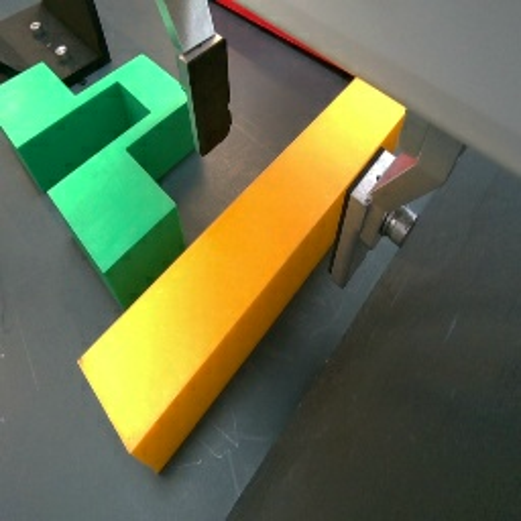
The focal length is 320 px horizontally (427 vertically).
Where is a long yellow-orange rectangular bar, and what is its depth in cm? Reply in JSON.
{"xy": [157, 369], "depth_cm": 12.3}
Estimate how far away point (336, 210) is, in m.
0.167
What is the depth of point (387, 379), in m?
0.119
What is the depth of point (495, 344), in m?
0.101
